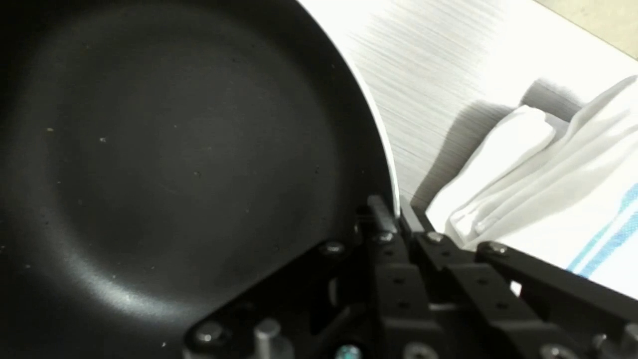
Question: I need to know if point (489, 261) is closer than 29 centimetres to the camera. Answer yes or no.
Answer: Yes.

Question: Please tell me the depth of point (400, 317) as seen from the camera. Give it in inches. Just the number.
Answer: 3.3

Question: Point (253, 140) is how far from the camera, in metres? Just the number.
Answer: 0.232

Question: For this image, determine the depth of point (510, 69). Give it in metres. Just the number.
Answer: 0.229

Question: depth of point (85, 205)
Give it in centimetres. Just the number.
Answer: 24.2

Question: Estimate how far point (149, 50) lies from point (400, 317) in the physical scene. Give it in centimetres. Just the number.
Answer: 21.0

